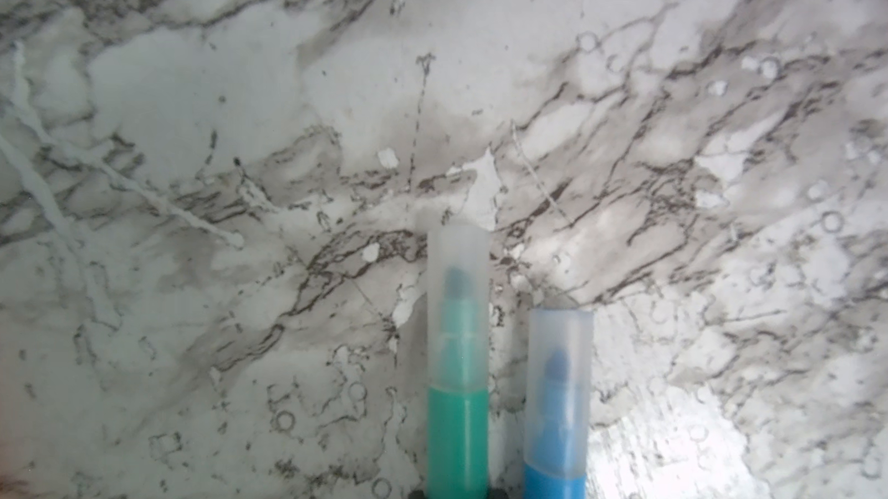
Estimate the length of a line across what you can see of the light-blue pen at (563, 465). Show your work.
True size ≈ 1.3 cm
Edges: (525, 464), (585, 467)
Size in pixels = sqrt((585 - 525)^2 + (467 - 464)^2) = 60 px
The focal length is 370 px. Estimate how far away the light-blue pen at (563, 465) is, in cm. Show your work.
Distance from the camera = focal length * true size / size in pixels = 370 * 1.3 / 60 = 8.0 cm
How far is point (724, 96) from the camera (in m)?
0.089
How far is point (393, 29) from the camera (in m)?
0.090
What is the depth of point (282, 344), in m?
0.092
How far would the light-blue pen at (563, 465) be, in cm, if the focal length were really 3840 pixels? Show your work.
Distance from the camera = focal length * true size / size in pixels = 3840 * 1.3 / 60 = 83.2 cm
